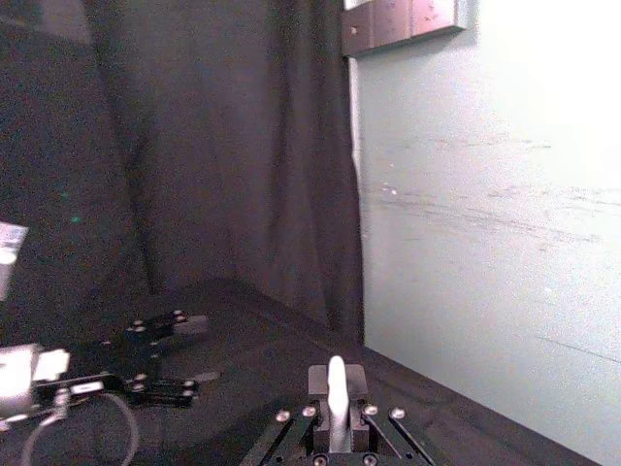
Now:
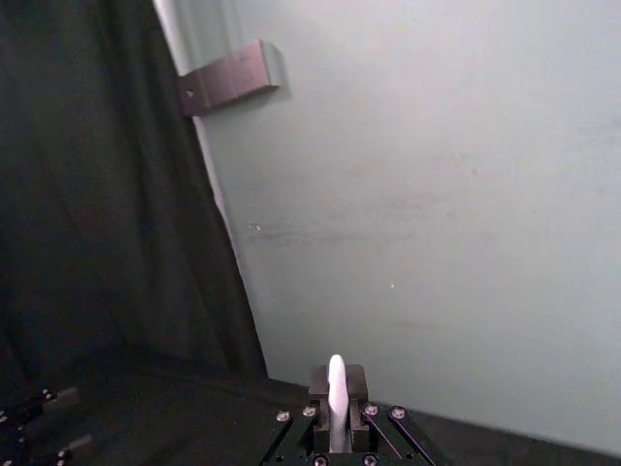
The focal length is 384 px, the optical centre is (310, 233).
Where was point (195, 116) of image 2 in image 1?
[352, 58]
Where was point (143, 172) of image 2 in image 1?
[287, 110]
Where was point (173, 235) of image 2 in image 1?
[303, 181]
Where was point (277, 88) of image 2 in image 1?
[462, 32]
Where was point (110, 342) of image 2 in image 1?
[224, 274]
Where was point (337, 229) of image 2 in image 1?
[492, 211]
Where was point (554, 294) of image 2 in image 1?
out of view
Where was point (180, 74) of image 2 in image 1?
[348, 7]
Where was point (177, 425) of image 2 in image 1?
[290, 381]
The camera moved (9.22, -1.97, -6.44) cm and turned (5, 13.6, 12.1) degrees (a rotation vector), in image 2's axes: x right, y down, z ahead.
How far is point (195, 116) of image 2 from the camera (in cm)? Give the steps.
Same point in image 1: (352, 58)
Lens distortion: small
Without the rotation = (352, 58) rotated by (-5, -13.6, -12.1) degrees = (228, 100)
Parallax in x = 228 - 195 = 33 px
Pixels from centre = 228 - 310 = -82 px
Depth = (focal length × move right - pixels from centre × move ahead) / parallax = (384 × 9.22 - (-82) × (-6.44)) / 33 = (3540.48 - 528.08) / 33 = 3012.4 / 33 = 91.3 cm
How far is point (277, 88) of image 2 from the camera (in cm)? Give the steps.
Same point in image 1: (462, 32)
Lens distortion: small
Without the rotation = (462, 32) rotated by (-5, -13.6, -12.1) degrees = (323, 66)
Parallax in x = 323 - 277 = 46 px
Pixels from centre = 323 - 310 = 13 px
Depth = (focal length × move right - pixels from centre × move ahead) / parallax = (384 × 9.22 - 13 × (-6.44)) / 46 = (3540.48 - (-83.72)) / 46 = 3624.2 / 46 = 78.8 cm
